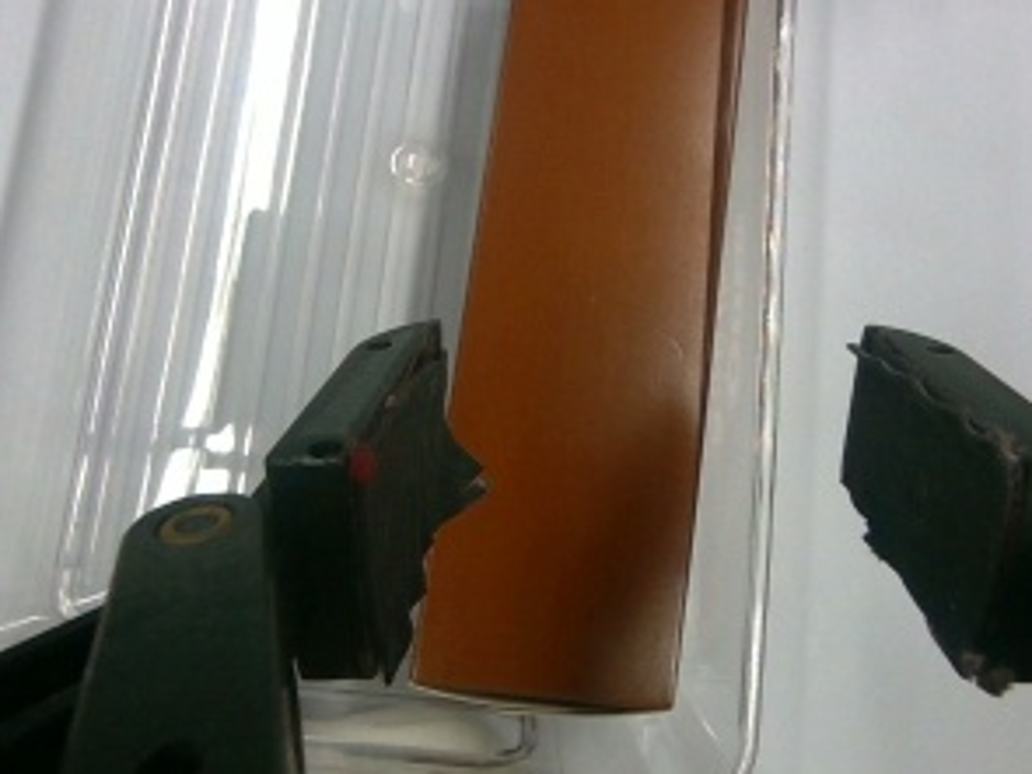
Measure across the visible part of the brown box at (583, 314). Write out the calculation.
True span ≈ 4.6 cm
Edges: (470, 300), (710, 330)
Span in the image = √((710 − 470)² + (330 − 300)²) = 242 px
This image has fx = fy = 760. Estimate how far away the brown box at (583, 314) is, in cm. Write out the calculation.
Distance = focal length × true span / span in the image = 760 × 4.6 / 242 = 14.4 cm
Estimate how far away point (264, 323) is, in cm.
20.0
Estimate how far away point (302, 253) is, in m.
0.203
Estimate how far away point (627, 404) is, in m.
0.143
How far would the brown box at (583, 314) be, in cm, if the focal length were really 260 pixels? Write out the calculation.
Distance = focal length × true span / span in the image = 260 × 4.6 / 242 = 4.9 cm
